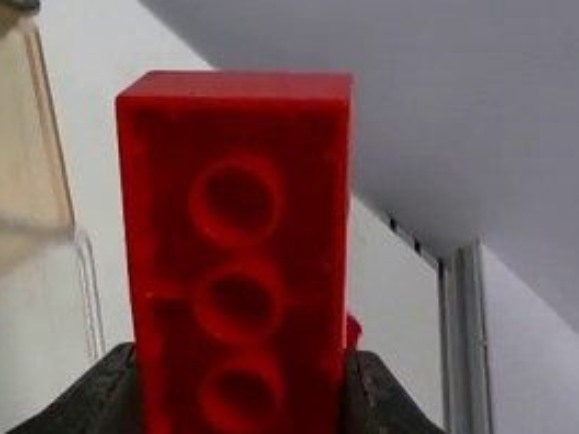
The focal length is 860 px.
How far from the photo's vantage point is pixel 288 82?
129 mm

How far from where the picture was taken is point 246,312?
0.131 m

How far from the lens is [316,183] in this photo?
0.404ft

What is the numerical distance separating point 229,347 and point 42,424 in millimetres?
36

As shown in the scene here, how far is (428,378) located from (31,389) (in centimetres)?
28.8

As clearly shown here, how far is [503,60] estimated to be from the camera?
54.2cm

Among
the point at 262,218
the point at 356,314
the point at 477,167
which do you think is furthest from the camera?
the point at 477,167

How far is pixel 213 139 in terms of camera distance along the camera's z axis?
121 millimetres

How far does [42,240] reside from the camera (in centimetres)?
25.3

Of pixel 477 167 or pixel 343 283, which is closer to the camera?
pixel 343 283

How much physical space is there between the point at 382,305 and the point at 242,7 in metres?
0.197

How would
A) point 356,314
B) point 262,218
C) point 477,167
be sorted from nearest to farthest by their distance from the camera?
1. point 262,218
2. point 356,314
3. point 477,167

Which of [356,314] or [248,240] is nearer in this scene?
[248,240]

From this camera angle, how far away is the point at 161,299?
130 mm

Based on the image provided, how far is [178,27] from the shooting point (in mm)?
529

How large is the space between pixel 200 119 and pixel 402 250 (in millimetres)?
464

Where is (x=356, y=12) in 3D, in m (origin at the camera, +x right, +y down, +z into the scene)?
(0.040, -0.121, 0.520)

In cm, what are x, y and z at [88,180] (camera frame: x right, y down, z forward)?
(-8.7, -1.5, 37.3)

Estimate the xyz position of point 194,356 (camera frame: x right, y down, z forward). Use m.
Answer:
(-0.015, 0.022, 0.133)

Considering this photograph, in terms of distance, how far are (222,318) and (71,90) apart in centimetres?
28.3

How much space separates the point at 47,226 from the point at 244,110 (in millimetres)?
152

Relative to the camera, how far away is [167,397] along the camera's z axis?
135 mm

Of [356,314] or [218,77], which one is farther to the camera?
[356,314]
